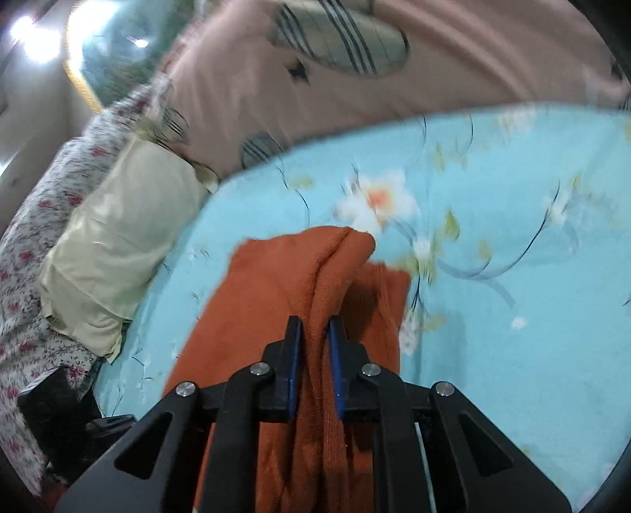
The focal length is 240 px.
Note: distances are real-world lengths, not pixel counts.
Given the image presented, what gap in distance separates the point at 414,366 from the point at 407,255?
0.106 m

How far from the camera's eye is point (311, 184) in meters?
0.363

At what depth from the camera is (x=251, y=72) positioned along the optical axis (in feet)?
1.046

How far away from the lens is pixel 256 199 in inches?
17.04

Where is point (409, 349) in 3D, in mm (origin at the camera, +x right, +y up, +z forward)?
(75, -69, 168)

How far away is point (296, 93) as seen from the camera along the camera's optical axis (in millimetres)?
339

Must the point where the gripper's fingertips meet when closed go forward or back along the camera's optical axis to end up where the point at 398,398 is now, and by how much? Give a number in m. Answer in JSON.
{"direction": "back", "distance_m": 0.067}

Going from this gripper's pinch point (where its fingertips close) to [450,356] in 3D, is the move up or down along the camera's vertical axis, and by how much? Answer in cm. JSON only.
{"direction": "down", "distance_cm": 3.4}

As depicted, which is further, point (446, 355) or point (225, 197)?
point (225, 197)

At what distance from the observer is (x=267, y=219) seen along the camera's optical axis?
1.234ft

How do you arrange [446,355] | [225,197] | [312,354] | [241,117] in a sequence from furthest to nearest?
[225,197]
[241,117]
[446,355]
[312,354]

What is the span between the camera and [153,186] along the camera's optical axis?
20.33 inches

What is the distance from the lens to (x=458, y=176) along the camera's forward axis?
0.228 metres

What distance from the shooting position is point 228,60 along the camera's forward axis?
0.309 metres

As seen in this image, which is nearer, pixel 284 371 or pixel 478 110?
pixel 284 371

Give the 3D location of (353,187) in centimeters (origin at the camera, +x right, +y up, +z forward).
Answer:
(5.3, 9.5, 30.7)

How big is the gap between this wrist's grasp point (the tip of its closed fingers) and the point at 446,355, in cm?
10.5

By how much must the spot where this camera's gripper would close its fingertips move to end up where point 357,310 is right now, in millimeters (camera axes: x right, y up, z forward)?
(30, 1, 39)

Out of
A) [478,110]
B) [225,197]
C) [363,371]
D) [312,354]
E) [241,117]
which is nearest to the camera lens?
[363,371]

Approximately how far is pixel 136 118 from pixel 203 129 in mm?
356

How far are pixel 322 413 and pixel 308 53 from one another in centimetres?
42.2

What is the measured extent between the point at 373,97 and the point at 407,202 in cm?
19.4

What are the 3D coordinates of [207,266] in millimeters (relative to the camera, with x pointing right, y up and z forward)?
(-191, -13, 410)

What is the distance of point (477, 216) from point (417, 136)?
0.532ft

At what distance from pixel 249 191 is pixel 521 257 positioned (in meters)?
0.460

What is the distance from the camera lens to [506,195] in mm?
178

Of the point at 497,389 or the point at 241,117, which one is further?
the point at 241,117
